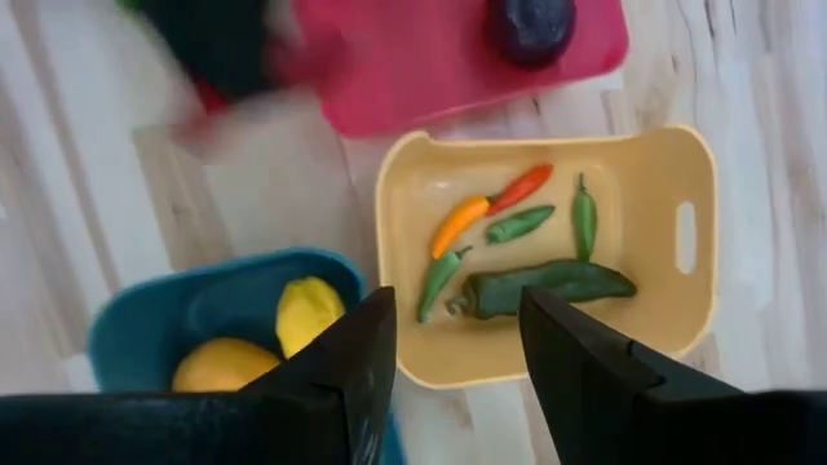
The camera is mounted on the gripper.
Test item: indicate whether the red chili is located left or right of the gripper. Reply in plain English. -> It's right for the red chili.
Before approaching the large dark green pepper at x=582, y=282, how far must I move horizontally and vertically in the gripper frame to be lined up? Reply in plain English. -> In the gripper's own frame, pointing the fingers straight at the large dark green pepper at x=582, y=282 calls for a shift of 104 millimeters right and 80 millimeters down.
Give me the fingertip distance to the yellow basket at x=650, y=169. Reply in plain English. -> About 233 millimeters from the yellow basket.
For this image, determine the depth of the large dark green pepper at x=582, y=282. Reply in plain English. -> The large dark green pepper at x=582, y=282 sits about 298 millimeters away.
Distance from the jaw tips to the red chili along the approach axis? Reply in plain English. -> 200 millimeters.
